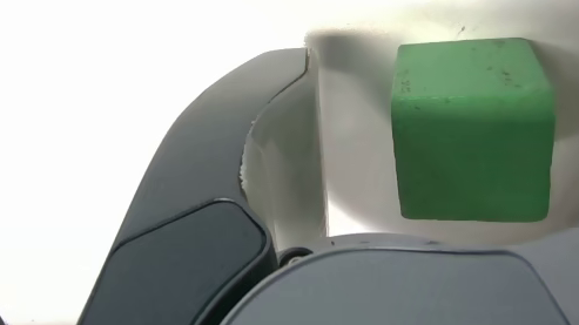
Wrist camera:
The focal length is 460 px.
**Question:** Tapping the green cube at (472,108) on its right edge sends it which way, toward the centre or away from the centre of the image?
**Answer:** toward the centre

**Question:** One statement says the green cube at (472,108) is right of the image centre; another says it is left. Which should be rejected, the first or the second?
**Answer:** the second

